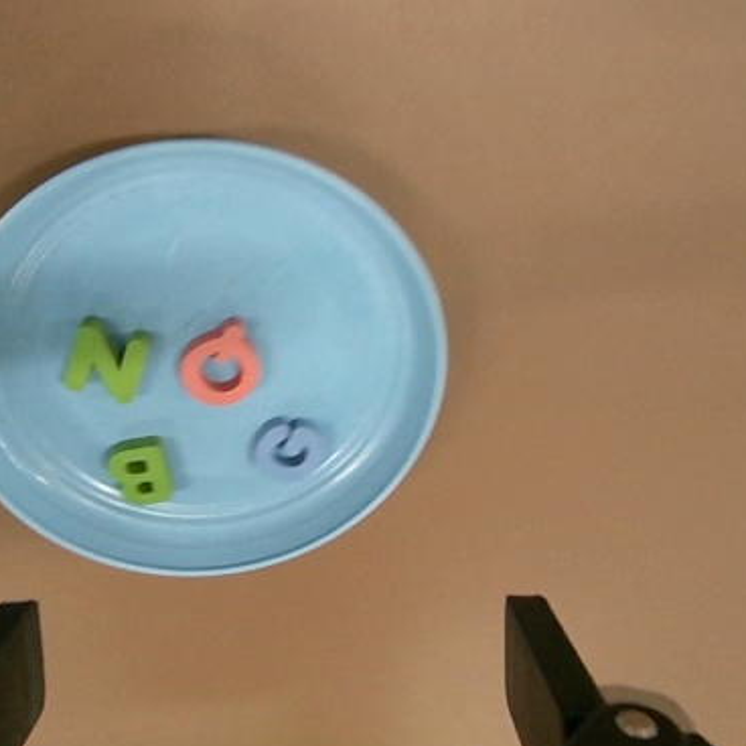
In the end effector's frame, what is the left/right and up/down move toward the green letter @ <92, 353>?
It's 3.2 inches left and 1.2 inches up in the gripper's frame.
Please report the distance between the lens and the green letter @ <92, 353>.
The depth is 12.4 inches.
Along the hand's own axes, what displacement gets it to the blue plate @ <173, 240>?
The hand-frame displacement from the fingertips to the blue plate @ <173, 240> is 1.9 inches left, 3.0 inches up and 6.1 inches forward.
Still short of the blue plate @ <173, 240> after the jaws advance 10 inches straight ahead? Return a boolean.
False
